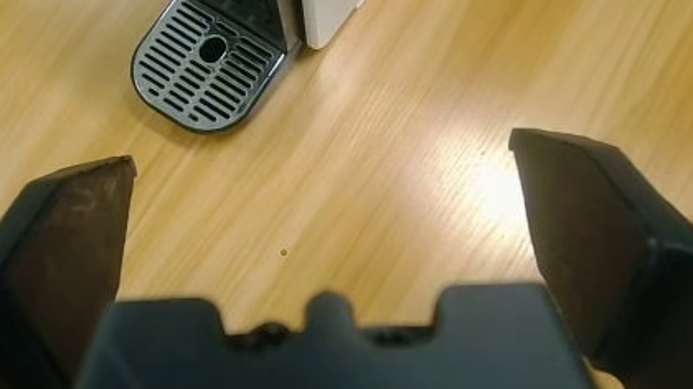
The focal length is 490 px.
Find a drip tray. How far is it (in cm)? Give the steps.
Pixel: (202, 70)
Edges: (146, 36), (257, 102)
Apparent size = √((257 - 146)² + (102 - 36)²) = 129 px
Physical size ≈ 8.5 cm
Distance = focal length · physical size / apparent size = 490 · 8.5 / 129 = 32.3 cm
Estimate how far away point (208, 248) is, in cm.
31.8
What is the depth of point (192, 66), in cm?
31.1
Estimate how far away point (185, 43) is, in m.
0.315
